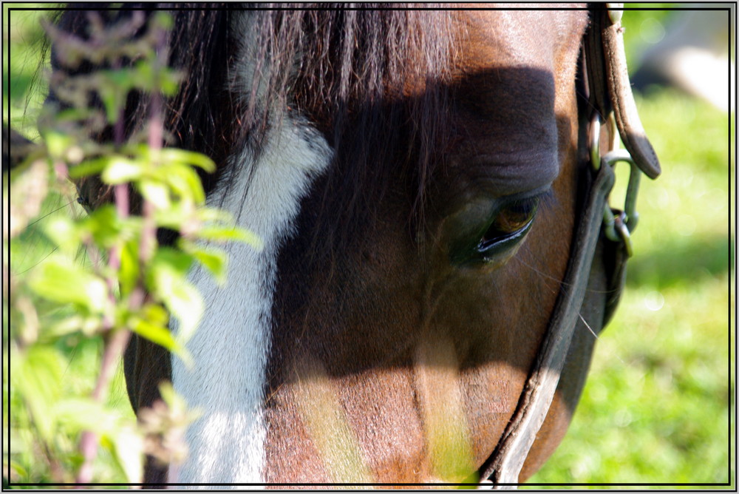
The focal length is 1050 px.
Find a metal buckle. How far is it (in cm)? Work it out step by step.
Position in the image: (613, 216)
Edge pixels: (597, 114), (629, 256)
Size in the image = sqrt((629 - 597)**2 + (256 - 114)**2) = 146 px
Physical size ~ 7.9 cm
Distance from the camera = focal length * physical size / size in the image = 1050 * 7.9 / 146 = 56.8 cm
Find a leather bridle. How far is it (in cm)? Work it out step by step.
Position in the image: (587, 229)
Edge pixels: (513, 484), (621, 7)
Size in the image = sqrt((621 - 513)**2 + (484 - 7)**2) = 489 px
Physical size ~ 24.7 cm
Distance from the camera = focal length * physical size / size in the image = 1050 * 24.7 / 489 = 53.0 cm
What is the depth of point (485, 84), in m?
0.443
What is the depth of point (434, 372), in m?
0.476
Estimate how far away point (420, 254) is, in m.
0.446
